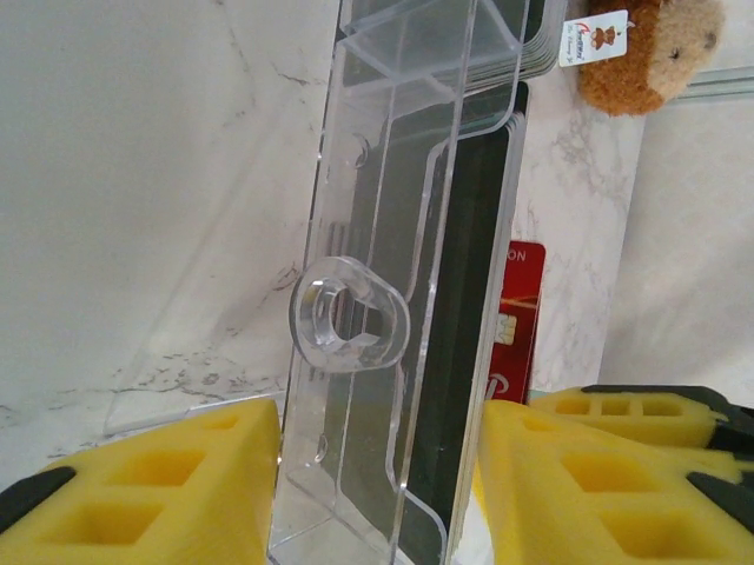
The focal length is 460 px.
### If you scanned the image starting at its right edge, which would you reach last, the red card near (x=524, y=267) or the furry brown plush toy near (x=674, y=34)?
the red card

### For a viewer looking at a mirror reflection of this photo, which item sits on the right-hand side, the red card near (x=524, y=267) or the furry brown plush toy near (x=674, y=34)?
the red card

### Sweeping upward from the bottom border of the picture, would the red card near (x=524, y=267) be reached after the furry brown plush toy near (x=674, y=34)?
no

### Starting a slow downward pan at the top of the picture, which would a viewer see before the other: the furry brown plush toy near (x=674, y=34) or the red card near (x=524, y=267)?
the furry brown plush toy

